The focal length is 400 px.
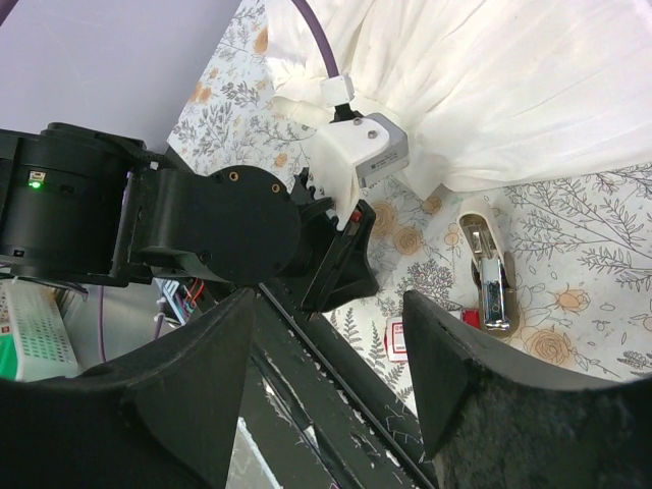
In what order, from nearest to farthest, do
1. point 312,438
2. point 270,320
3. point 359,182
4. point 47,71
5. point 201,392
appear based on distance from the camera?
point 201,392, point 359,182, point 312,438, point 270,320, point 47,71

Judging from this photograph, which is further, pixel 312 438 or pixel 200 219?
pixel 312 438

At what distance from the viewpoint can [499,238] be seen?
29.3 cm

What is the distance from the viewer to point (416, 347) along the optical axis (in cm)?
12.7

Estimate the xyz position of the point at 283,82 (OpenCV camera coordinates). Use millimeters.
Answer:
(-56, -203, 483)

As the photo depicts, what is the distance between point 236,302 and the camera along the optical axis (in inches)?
5.01

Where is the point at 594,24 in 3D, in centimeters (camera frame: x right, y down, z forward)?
(18.4, -15.6, 27.4)

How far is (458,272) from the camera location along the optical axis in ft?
1.121

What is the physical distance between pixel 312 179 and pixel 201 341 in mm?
214

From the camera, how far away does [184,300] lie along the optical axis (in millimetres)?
571

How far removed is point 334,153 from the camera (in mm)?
253

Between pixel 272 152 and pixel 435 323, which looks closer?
pixel 435 323

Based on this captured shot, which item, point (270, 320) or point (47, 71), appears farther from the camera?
point (47, 71)

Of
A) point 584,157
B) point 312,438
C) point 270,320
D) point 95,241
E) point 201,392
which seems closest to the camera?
point 201,392

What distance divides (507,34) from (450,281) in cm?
20.7

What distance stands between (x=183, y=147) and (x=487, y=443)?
680 mm

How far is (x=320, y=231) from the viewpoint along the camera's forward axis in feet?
0.923

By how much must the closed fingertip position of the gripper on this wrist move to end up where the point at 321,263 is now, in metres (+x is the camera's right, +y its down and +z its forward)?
(-0.005, -0.009, 0.134)

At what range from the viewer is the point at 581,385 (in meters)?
0.061

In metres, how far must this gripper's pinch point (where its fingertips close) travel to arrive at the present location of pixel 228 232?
0.059

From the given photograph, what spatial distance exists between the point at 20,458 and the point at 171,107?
78.7cm

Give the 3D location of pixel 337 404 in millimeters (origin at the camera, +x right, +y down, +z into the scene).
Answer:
(8, 151, 385)

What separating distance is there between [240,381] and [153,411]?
6.6 cm

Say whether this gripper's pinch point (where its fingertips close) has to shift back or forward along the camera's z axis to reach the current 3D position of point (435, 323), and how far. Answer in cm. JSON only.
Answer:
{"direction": "back", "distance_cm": 4.3}

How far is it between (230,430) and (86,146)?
165mm

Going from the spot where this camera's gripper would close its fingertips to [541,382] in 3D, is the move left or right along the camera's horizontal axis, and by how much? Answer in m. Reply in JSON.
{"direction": "right", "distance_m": 0.035}

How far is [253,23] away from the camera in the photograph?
2.006 ft
